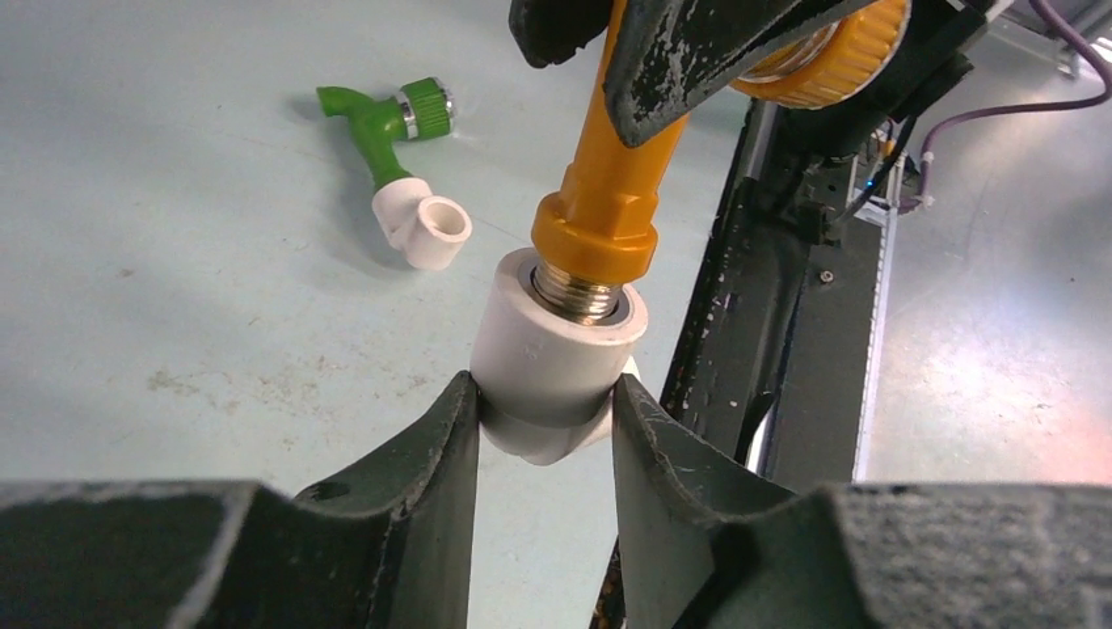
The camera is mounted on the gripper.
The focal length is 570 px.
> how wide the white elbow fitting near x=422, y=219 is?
Approximately 42 mm
